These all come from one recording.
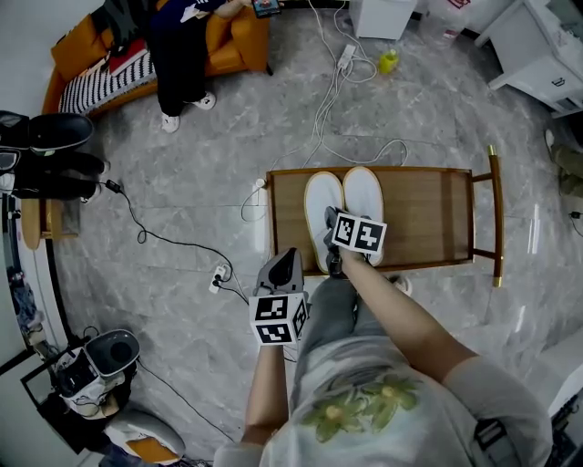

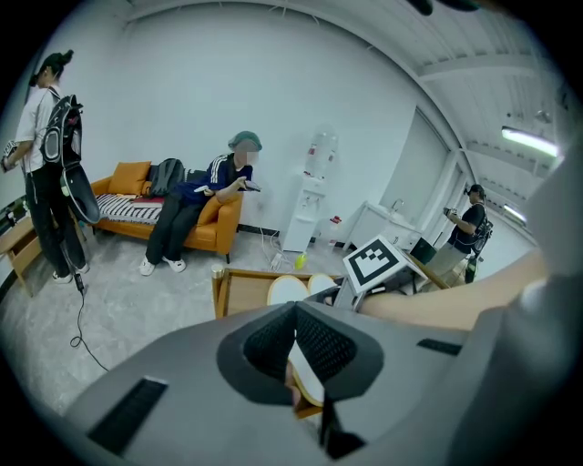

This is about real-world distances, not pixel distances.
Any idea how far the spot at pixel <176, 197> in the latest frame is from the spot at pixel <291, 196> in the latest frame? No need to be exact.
Around 1.1 m
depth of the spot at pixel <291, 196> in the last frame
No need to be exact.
Around 1.5 m
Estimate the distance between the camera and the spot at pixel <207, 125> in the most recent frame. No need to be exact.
Around 1.0 m
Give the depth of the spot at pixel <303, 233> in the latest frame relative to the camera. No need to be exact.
Around 1.5 m
